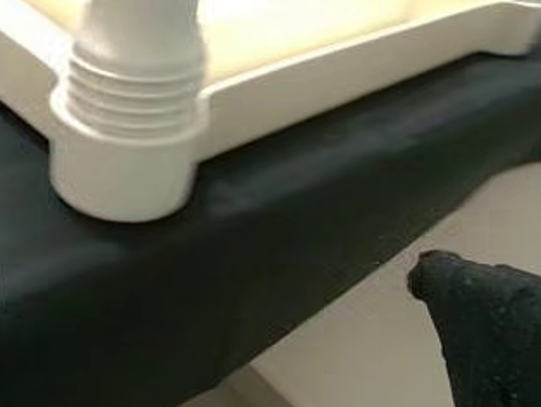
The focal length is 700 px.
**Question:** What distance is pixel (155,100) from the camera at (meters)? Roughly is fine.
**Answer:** about 0.21 m

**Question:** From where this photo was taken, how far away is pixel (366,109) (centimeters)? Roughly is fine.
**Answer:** about 34 cm

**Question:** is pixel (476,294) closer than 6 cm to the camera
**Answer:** no

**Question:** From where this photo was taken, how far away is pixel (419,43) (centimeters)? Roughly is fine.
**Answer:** about 37 cm

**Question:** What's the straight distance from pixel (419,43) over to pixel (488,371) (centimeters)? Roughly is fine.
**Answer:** about 30 cm

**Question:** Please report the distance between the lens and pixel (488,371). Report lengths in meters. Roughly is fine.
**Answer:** about 0.09 m

